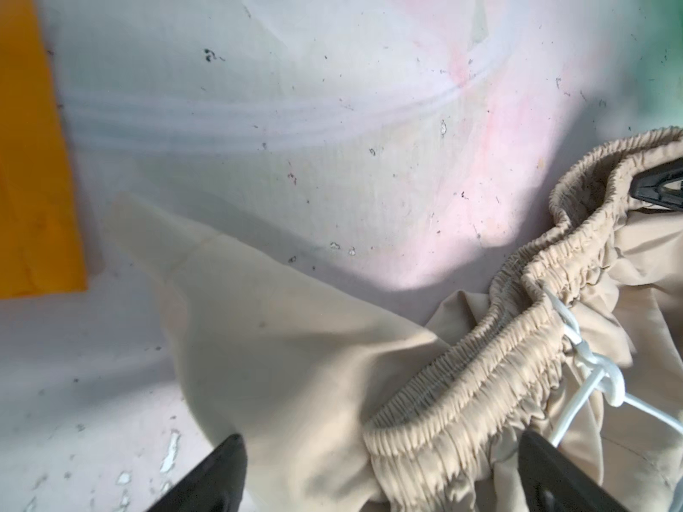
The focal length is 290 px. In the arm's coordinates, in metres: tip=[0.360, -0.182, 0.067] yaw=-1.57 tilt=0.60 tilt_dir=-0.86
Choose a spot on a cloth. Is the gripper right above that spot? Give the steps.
Cloth: pixel (381, 413)
Spot straight below the gripper: (347, 403)
Error right in the picture ≈ 0.015 m
Error up in the picture ≈ -0.007 m
Picture right, in the arm's axes = (cos(yaw), sin(yaw)) = (cos(-1.57), sin(-1.57)) = (0.001, -1.000)
Picture up, in the arm's axes = (-sin(yaw), cos(yaw)) = (1.000, 0.001)
Move = error right · picture right + error up · picture up = 0.015 · (0.001, -1.000) + (-0.007) · (1.000, 0.001) = (-0.007, -0.015) m
Target = tip + move = (0.360, -0.182) + (-0.007, -0.015) = (0.353, -0.197) m
Distance to move = √((-0.007)² + (-0.015)²) = 0.017 m
Lined up (within 0.02 m)? 0.017 < 0.02, so yes
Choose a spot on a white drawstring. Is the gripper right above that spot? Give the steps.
White drawstring: pixel (598, 381)
Spot straight below the gripper: (347, 403)
Error right in the picture ≈ 0.135 m
Error up in the picture ≈ -0.008 m, after correcting for the viewing angle (in raw pixels, the point is above the landing spot)
Picture right, in the arm's axes = (cos(yaw), sin(yaw)) = (cos(-1.57), sin(-1.57)) = (0.001, -1.000)
Picture up, in the arm's axes = (-sin(yaw), cos(yaw)) = (1.000, 0.001)
Move = error right · picture right + error up · picture up = 0.135 · (0.001, -1.000) + (-0.008) · (1.000, 0.001) = (-0.008, -0.135) m
Target = tip + move = (0.360, -0.182) + (-0.008, -0.135) = (0.352, -0.317) m
Distance to move = √((-0.008)² + (-0.135)²) = 0.135 m
Lined up (within 0.02 m)? 0.135 ≥ 0.02, so no
